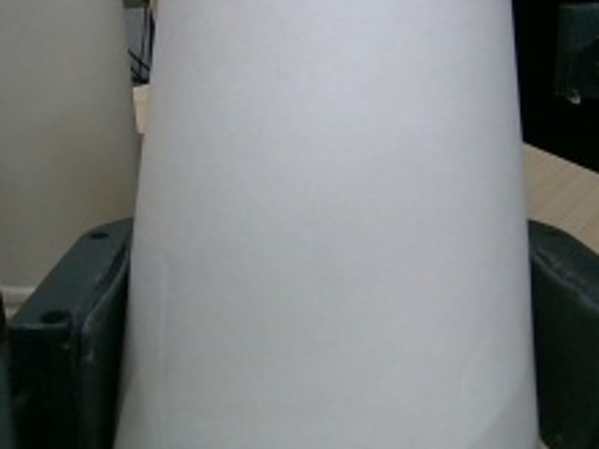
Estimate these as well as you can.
- What's the distance to the cup at <336, 186> from the camera position? (Unit: centimeters) Digits only.
= 6.4
- What's the distance to the point at <594, 232> from the camera position? (Unit: centimeters) Digits only.
= 35.9
- What's the distance to the point at <502, 235> from the camera position? (Unit: centimeters) Digits only.
= 7.3
- What's the distance to the point at <235, 273> from the camera position? (Unit: centimeters) Digits only.
= 6.5
